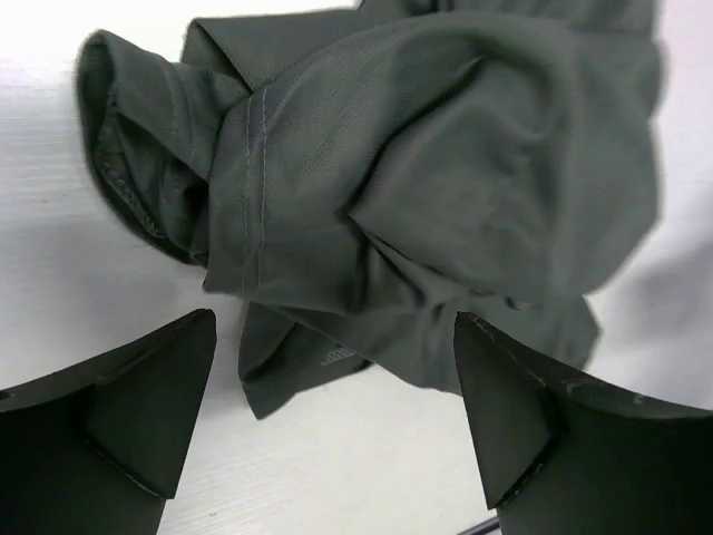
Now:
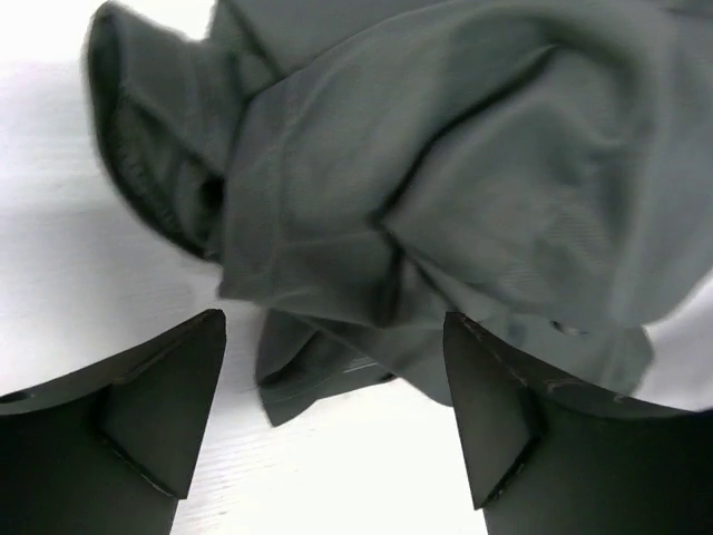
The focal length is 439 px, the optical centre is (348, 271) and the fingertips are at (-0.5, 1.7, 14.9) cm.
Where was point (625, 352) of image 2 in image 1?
[575, 327]
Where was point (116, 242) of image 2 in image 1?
[100, 251]
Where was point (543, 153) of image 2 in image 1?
[480, 148]
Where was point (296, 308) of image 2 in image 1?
[276, 299]
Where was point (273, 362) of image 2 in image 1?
[255, 357]
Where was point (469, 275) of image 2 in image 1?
[429, 259]
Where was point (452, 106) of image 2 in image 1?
[402, 111]
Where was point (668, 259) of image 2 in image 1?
[598, 236]
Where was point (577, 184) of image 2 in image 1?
[512, 174]
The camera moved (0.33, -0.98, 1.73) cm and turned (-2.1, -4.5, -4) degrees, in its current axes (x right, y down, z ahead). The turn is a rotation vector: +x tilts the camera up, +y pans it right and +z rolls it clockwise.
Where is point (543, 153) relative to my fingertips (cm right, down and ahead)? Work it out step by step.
In image 1: (480, 148)
Lens distortion: small
Corrected for the turn = (480, 148) rotated by (2.1, 4.5, 4) degrees = (530, 138)
Shift in y = 138 − 153 = -15 px
Pixels from centre = 138 − 271 = -133 px
Depth = (focal length × move down − pixels from centre × move ahead) ÷ shift = (439 × (-0.98) − (-133) × 1.73) ÷ (-15) = (-430.22 − (-230.09)) ÷ (-15) = -200.13 ÷ (-15) = 13.3 cm
Right of the camera = (x − centre x) × depth ÷ focal length = (543 − 348) × 13.3 ÷ 439 = 5.9 cm
Down from the camera = (y − centre y) × depth ÷ focal length = (153 − 271) × 13.3 ÷ 439 = -3.6 cm
Offset = (right, down, depth) − fingertips = (5.9, -3.6, 13.3) − (-0.5, 1.7, 14.9) = (6.4, -5.3, -1.6) cm
Between the fingers? no
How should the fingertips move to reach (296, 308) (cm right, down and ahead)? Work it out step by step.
In image 1: (276, 299)
Lens distortion: small
Corrected for the turn = (276, 299) rotated by (2.1, 4.5, 4) degrees = (310, 279)
Shift in y = 279 − 308 = -29 px
Pixels from centre = 279 − 271 = 8 px
Depth = (focal length × move down − pixels from centre × move ahead) ÷ shift = (439 × (-0.98) − 8 × 1.73) ÷ (-29) = (-430.22 − 13.84) ÷ (-29) = -444.06 ÷ (-29) = 15.3 cm
Right of the camera = (x − centre x) × depth ÷ focal length = (296 − 348) × 15.3 ÷ 439 = -1.8 cm
Down from the camera = (y − centre y) × depth ÷ focal length = (308 − 271) × 15.3 ÷ 439 = 1.3 cm
Offset = (right, down, depth) − fingertips = (-1.8, 1.3, 15.3) − (-0.5, 1.7, 14.9) = (-1.3, -0.4, 0.4) cm
Between the fingers? maybe
